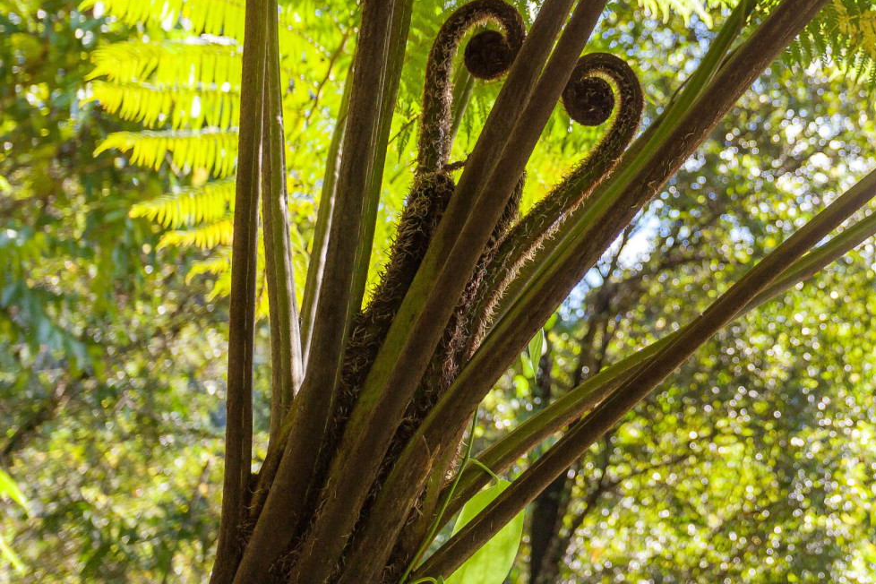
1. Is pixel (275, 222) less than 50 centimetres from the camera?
nope
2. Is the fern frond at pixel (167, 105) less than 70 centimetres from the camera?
nope
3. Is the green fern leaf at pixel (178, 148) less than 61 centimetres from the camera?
nope
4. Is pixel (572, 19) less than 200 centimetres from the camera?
yep
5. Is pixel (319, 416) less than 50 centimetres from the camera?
nope
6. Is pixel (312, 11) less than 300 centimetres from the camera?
yep
